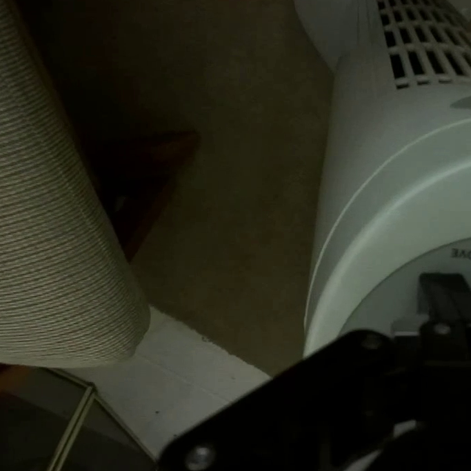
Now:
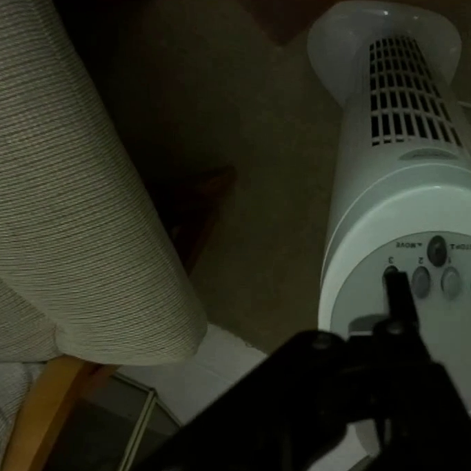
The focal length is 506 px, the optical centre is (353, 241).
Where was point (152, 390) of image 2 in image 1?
[90, 385]
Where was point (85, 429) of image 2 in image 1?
[8, 428]
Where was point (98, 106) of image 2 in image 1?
[0, 8]
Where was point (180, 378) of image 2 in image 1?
[124, 372]
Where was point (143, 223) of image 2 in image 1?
[64, 180]
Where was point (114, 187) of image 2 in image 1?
[20, 127]
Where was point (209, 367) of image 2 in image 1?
[159, 361]
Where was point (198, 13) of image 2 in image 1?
out of view
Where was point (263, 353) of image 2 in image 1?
[222, 348]
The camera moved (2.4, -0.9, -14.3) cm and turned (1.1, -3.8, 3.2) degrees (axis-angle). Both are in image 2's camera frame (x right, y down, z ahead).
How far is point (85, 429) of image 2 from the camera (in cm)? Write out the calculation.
In image 1: (8, 428)
Lens distortion: small
With the camera's turn undone = (8, 428) rotated by (-1.1, 3.8, -3.2) degrees = (63, 449)
Shift in x = 63 - 85 = -22 px
Pixels from centre = 63 - 353 = -290 px
Depth = (focal length * move right - pixels from centre * move ahead) / shift = (506 * 2.4 - (-290) * (-14.3)) / (-22) = (1214.4 - 4147) / (-22) = -2932.6 / (-22) = 133.3 cm
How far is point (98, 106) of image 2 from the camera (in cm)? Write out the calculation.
In image 1: (0, 8)
Lens distortion: small
With the camera's turn undone = (0, 8) rotated by (-1.1, 3.8, -3.2) degrees = (39, 47)
Shift in x = 39 - 98 = -59 px
Pixels from centre = 39 - 353 = -314 px
Depth = (focal length * move right - pixels from centre * move ahead) / shift = (506 * 2.4 - (-314) * (-14.3)) / (-59) = (1214.4 - 4490.2) / (-59) = -3275.8 / (-59) = 55.5 cm
